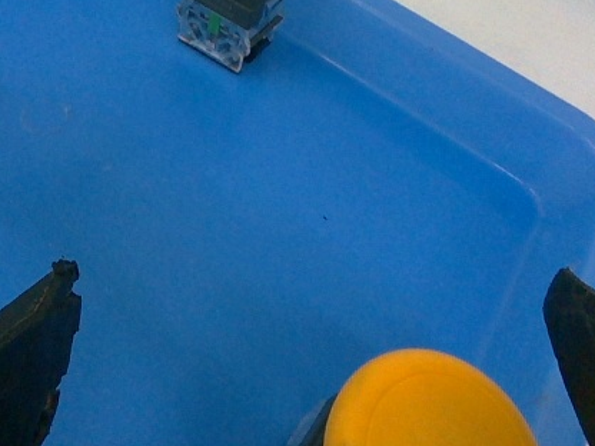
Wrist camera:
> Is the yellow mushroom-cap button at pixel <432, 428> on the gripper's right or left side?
right
